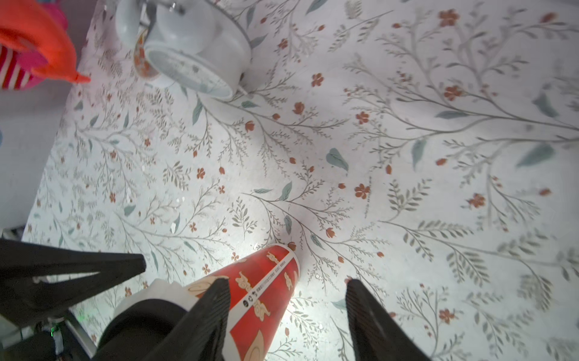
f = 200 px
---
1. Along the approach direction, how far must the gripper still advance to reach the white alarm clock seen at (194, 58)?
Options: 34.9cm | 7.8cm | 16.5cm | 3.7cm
16.5cm
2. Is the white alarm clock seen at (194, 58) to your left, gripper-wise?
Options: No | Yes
Yes
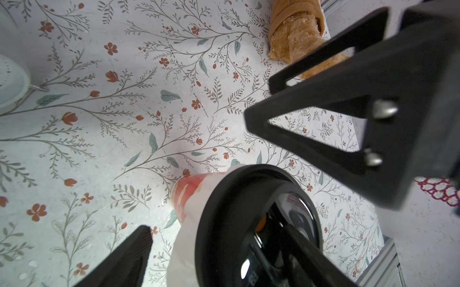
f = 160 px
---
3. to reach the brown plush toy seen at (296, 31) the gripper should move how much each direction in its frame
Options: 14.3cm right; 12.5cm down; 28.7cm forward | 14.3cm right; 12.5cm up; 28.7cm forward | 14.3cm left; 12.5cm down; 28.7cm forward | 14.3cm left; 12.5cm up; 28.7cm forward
14.3cm right; 12.5cm up; 28.7cm forward
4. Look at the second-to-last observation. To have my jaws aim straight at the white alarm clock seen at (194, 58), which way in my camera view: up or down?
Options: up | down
up
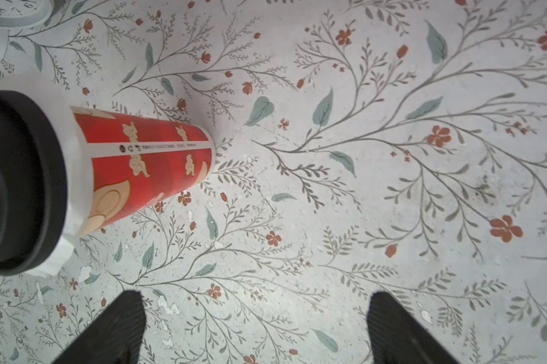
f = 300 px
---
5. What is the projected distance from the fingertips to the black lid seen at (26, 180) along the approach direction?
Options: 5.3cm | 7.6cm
5.3cm
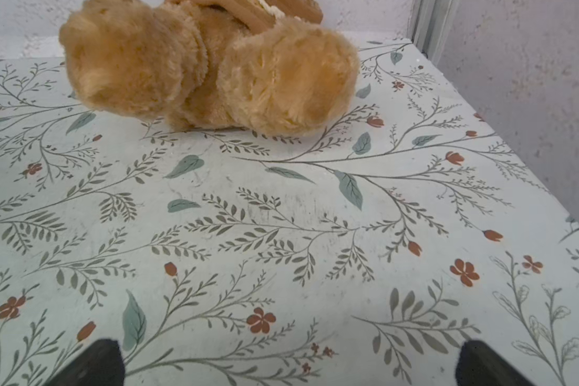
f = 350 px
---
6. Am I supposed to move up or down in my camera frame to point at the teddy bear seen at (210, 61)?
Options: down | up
up
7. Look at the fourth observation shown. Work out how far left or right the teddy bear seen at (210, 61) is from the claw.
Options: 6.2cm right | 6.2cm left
6.2cm left
